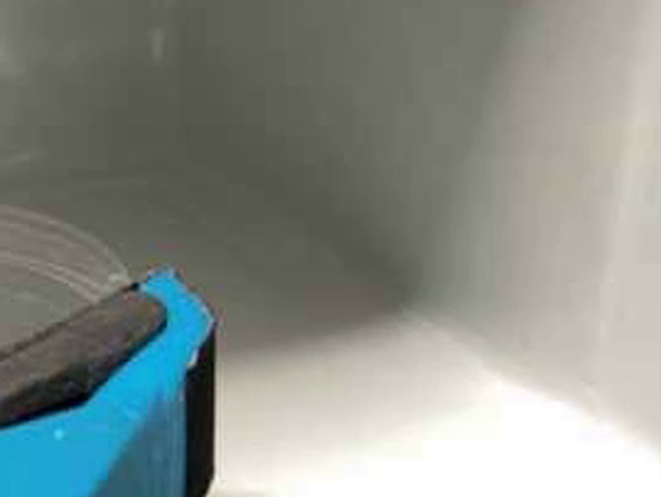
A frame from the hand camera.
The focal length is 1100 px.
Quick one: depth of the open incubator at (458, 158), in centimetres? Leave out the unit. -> 30.1
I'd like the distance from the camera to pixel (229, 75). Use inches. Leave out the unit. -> 15.9
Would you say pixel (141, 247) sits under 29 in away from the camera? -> yes
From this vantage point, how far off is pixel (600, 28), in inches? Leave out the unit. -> 9.7
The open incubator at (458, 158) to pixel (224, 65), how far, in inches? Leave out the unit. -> 5.2
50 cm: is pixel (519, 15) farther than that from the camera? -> no
